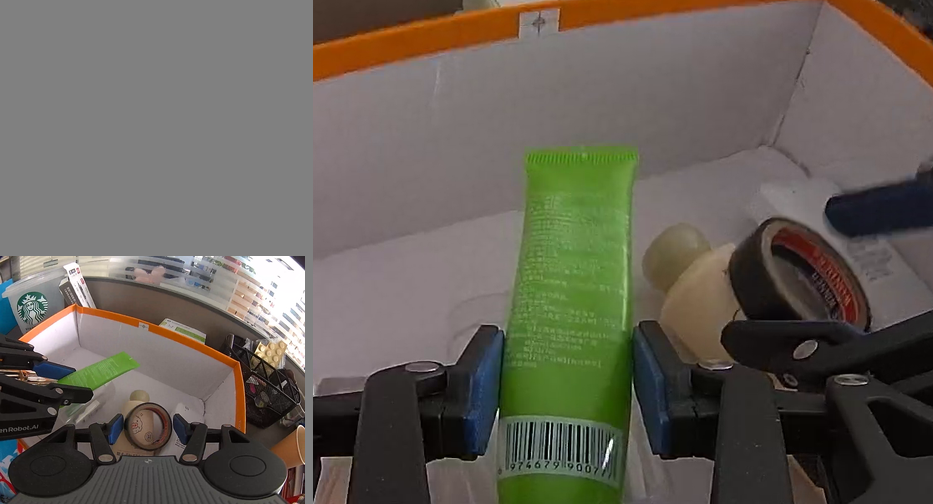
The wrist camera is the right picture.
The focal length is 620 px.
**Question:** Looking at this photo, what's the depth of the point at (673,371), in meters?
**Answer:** approximately 0.11 m

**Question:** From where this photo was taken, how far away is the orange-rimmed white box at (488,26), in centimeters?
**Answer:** approximately 20 cm

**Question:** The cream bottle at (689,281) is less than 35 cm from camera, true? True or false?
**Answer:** true

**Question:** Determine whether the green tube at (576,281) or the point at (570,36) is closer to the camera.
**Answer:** the green tube at (576,281)

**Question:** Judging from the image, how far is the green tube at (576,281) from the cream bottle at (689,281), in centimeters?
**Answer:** approximately 7 cm

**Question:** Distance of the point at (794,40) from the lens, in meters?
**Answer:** approximately 0.27 m

